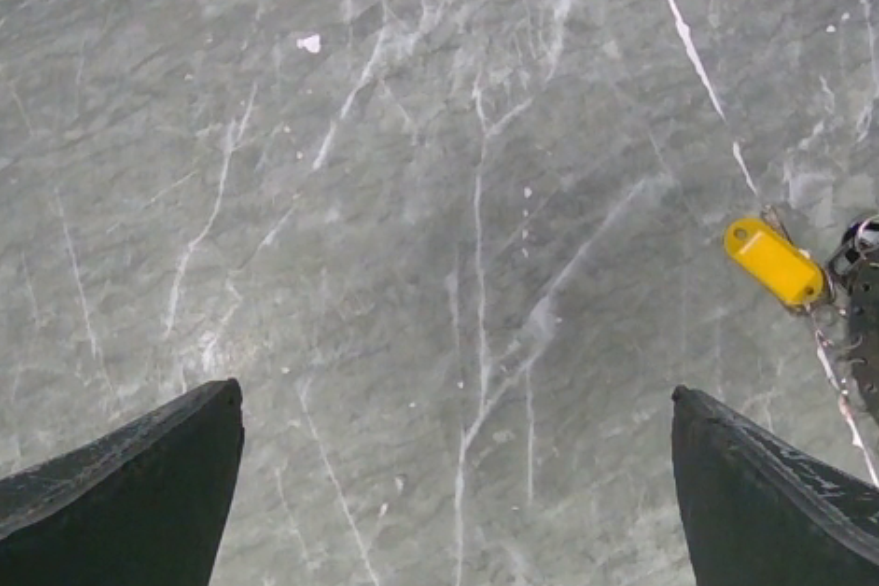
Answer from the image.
Operator: Mirror this picture across its horizontal midline: is the yellow key @ <760, 249> now right or left of centre?
A) right
B) left
Robot: A
Operator: If a left-to-right scan line sweeps across the photo, does it pass the gripper before or after the yellow key @ <760, 249>?
A) after
B) before
Robot: B
